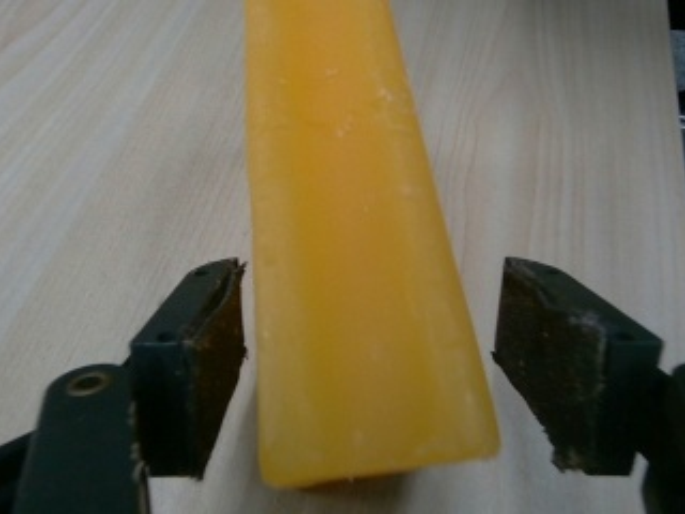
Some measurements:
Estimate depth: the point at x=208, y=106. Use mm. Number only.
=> 179
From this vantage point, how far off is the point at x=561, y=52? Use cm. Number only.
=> 19.5
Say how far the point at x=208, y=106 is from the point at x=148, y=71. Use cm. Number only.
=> 3.2
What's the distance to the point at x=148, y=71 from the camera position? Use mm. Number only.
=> 185
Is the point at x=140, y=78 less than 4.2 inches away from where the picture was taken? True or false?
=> False
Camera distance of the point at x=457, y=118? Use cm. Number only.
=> 17.7
